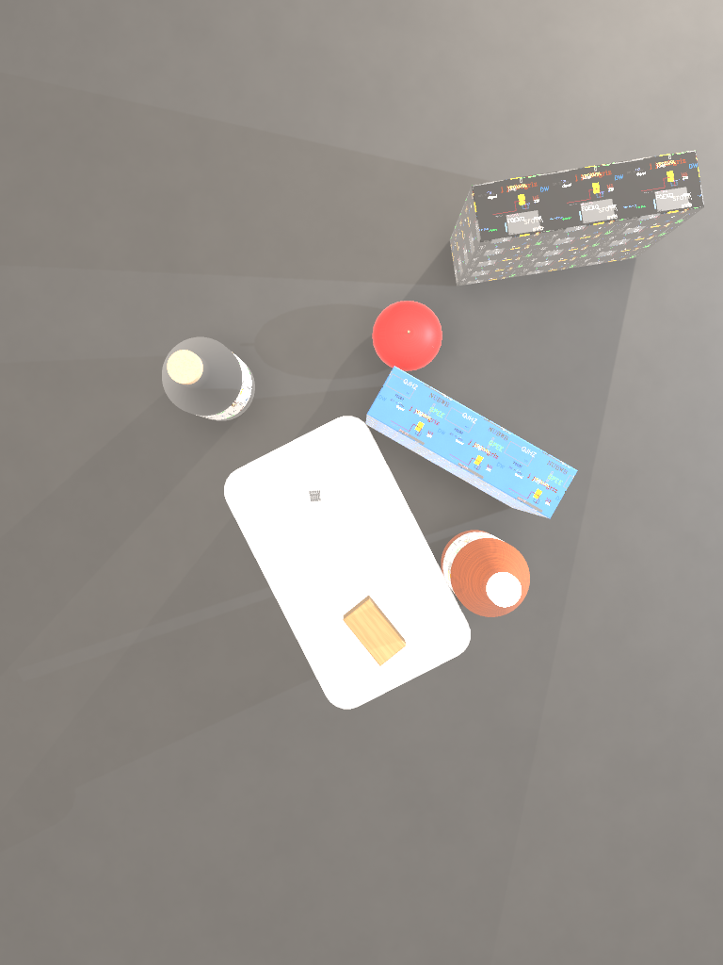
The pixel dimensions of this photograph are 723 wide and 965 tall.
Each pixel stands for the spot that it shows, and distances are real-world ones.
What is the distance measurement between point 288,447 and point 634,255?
17.91 inches

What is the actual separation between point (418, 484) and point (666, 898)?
547mm

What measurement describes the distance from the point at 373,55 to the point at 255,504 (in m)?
0.540

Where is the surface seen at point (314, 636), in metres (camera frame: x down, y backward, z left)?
(0.154, -1.256, 0.047)

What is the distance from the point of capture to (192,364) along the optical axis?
1117mm

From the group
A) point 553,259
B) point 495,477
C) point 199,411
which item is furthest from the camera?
point 553,259

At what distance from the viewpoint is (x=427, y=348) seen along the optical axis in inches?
53.36

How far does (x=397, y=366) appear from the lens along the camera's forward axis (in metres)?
1.368

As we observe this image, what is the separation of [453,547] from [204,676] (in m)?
0.324

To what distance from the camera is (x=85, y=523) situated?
55.91 inches

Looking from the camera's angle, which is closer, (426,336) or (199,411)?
(199,411)

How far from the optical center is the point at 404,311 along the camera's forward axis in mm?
1352

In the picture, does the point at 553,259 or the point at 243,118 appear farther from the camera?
the point at 243,118

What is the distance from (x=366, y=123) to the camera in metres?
1.414

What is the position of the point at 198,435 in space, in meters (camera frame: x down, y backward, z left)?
(-0.053, -1.419, 0.184)

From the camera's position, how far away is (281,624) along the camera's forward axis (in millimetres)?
1422

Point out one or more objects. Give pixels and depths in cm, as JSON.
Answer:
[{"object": "bottle", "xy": [207, 380], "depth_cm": 117.8}, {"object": "block", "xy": [374, 630], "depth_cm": 121.7}]

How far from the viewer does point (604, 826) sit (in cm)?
142.6
